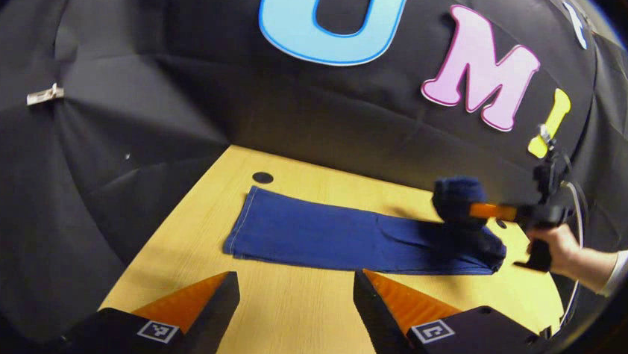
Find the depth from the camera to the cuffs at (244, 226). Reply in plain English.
Maybe 420 mm.

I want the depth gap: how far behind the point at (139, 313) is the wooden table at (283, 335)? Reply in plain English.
by 180 mm

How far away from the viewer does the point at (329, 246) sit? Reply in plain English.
The point at (329, 246) sits about 435 mm away.

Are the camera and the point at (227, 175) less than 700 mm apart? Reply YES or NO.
YES

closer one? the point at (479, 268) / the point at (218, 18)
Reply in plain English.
The point at (218, 18) is in front.

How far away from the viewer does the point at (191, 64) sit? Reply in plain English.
The depth is 431 mm.

